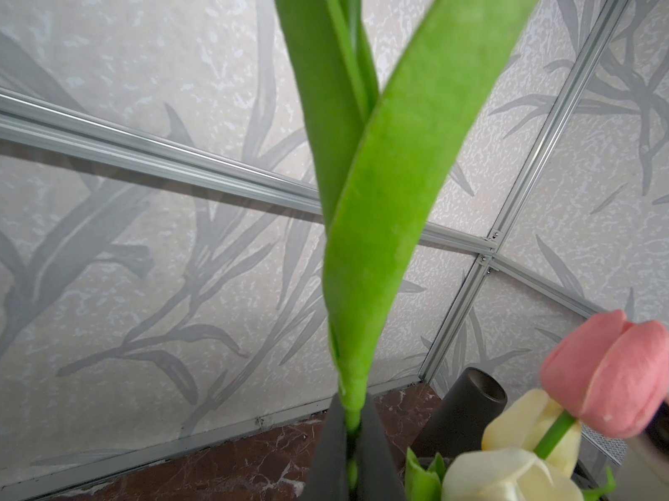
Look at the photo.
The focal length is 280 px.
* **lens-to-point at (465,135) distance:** 0.05 m
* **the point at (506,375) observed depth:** 0.65 m
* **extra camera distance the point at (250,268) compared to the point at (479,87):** 0.36 m
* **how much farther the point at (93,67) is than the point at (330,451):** 0.18 m
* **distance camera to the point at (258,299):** 0.43 m
